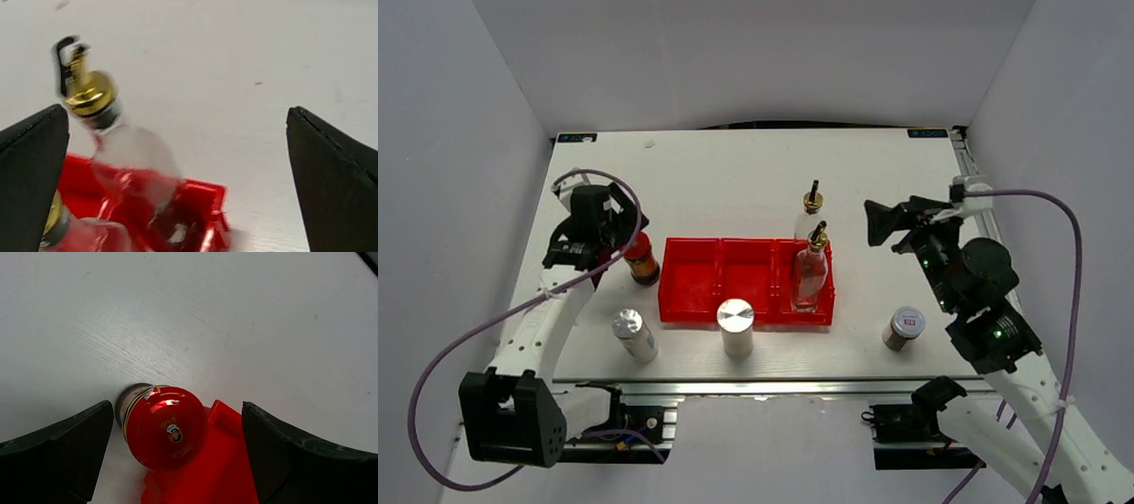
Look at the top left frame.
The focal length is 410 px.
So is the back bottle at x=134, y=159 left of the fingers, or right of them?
left
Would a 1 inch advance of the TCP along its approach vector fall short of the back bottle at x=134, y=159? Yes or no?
yes
